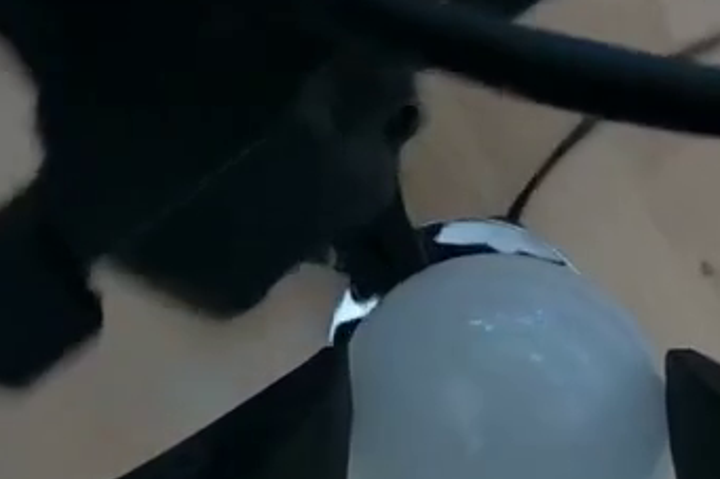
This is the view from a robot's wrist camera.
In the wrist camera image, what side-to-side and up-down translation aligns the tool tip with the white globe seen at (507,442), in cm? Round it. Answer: 0 centimeters to the right / 1 centimeter down
